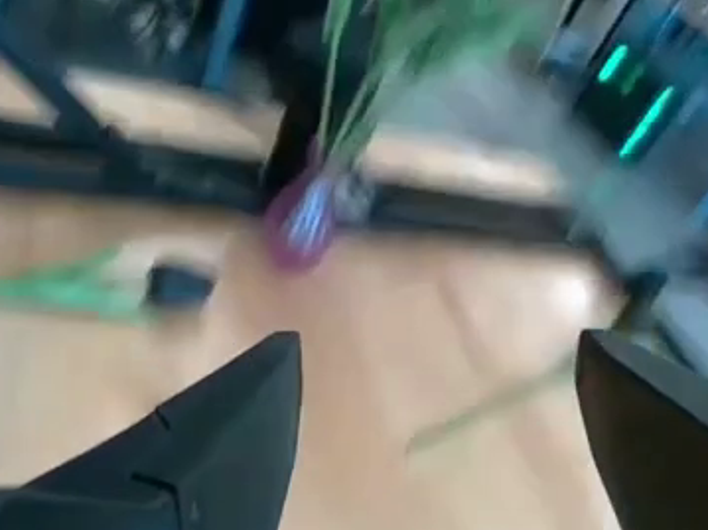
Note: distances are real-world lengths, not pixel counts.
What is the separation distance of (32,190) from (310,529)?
1.098ft

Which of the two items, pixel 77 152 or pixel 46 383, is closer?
pixel 46 383

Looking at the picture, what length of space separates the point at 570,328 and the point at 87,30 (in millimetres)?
2147

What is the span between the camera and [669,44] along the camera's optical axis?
3405 millimetres

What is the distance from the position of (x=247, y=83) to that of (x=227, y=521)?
2425 millimetres

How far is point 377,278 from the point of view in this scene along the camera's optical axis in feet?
1.873

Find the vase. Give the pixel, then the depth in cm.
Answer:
(302, 217), 51.1 cm

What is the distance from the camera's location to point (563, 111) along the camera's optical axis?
3684 mm

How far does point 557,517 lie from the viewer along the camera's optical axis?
0.441 m

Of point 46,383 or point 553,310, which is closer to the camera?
point 46,383

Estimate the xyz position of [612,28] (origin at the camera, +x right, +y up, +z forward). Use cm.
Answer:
(149.6, 136.7, 358.0)

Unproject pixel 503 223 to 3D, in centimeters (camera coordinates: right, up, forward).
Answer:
(16.4, 4.5, 69.0)

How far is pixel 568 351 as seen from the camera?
22.95 inches

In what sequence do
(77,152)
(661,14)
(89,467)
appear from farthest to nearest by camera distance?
(661,14), (77,152), (89,467)

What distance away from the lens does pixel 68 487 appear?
0.193 ft

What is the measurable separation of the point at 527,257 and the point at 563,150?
9.050ft

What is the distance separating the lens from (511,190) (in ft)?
2.519

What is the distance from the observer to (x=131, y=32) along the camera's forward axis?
2.315m
